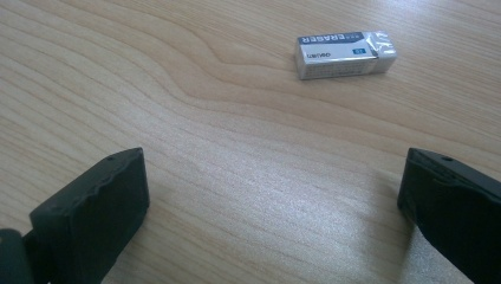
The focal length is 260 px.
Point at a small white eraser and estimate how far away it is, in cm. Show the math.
Location: (350, 53)
Endpoints: (295, 58), (394, 50)
Span in pixels = sqrt((394 - 295)**2 + (58 - 50)**2) = 99 px
Actual span ~ 4.4 cm
Depth = focal length * actual span / span in pixels = 260 * 4.4 / 99 = 11.6 cm
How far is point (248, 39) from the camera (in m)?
0.134
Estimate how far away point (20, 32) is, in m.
0.137
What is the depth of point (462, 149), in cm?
10.5
